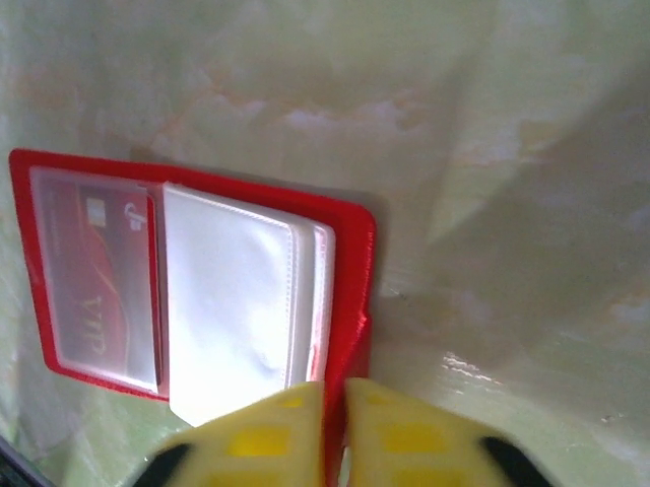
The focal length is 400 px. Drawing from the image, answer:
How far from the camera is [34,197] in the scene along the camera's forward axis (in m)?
0.162

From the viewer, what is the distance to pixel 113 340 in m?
0.172

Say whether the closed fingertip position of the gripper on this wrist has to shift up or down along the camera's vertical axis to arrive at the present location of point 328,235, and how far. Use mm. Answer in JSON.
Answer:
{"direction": "up", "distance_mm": 39}

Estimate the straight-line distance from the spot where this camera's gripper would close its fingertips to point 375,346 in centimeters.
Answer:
2.8

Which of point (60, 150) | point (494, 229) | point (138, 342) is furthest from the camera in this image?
point (60, 150)

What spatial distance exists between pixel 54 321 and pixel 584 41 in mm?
218

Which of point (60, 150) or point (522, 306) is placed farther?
point (60, 150)

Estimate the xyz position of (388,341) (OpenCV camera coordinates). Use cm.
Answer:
(1.8, 2.8, 11.5)

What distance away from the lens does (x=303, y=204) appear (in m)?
0.117

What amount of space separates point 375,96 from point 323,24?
0.025 meters

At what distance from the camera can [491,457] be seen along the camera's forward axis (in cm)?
5.8

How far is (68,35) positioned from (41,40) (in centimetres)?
2.4

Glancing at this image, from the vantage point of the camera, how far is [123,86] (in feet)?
0.507

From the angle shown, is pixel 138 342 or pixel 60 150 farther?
pixel 60 150

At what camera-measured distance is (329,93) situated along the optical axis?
10.8cm

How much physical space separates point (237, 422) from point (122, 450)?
205mm

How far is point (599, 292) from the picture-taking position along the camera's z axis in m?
0.084

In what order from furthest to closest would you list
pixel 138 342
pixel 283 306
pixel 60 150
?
pixel 60 150 > pixel 138 342 > pixel 283 306

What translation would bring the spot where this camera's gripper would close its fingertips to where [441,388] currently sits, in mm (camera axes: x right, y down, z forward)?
(30, 3, 16)

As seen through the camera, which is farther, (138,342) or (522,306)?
(138,342)

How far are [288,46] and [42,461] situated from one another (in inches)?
14.30

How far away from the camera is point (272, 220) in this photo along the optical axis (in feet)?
0.379

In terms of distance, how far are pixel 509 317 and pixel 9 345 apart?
13.55 inches

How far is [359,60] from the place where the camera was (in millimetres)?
102

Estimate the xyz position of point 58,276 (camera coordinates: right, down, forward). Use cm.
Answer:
(-11.8, 1.4, 17.2)

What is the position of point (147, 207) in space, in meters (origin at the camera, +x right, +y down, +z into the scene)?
(-0.067, -0.014, 0.147)

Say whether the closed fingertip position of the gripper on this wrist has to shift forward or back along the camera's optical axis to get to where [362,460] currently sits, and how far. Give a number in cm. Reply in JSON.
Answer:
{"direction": "back", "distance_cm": 3.4}
